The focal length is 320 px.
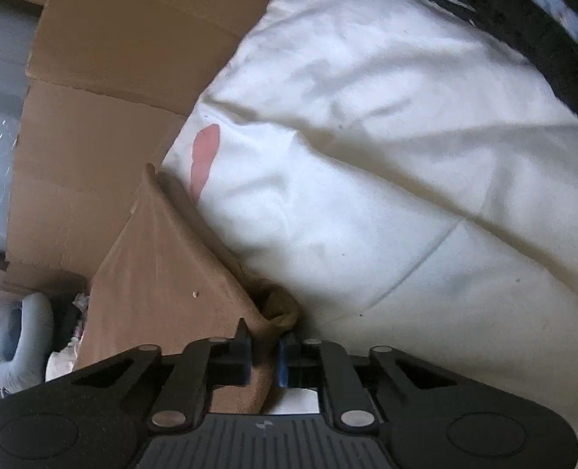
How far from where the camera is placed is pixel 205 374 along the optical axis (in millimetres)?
72

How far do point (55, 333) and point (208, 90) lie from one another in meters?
0.65

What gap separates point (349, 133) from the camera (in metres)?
0.15

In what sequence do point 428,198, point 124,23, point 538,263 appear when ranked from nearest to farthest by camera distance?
point 538,263 → point 428,198 → point 124,23

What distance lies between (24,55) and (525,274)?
0.69m

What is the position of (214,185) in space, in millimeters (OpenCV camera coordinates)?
(-59, -39, 247)

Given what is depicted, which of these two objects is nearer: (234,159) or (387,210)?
(387,210)

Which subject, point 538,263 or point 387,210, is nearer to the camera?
point 538,263

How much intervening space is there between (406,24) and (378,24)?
0.02 meters

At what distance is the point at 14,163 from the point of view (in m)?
0.33

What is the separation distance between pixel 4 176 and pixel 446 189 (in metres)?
0.61

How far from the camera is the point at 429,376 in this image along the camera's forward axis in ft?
0.24

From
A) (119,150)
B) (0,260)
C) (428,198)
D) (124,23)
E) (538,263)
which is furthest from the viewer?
(0,260)

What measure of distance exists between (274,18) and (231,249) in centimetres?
19.7

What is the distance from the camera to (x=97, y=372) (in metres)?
0.07

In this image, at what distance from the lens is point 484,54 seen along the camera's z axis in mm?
100

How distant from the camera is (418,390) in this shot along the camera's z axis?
0.205 feet

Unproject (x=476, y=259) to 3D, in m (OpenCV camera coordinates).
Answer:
(0.064, 0.008, 0.096)

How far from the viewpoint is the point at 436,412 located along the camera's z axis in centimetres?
5.4

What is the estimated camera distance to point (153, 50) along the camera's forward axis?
0.27 m

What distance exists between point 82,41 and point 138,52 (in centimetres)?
6.2

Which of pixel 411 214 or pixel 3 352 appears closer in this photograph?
pixel 411 214

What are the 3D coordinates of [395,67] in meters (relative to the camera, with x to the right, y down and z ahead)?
(0.054, -0.082, 0.137)
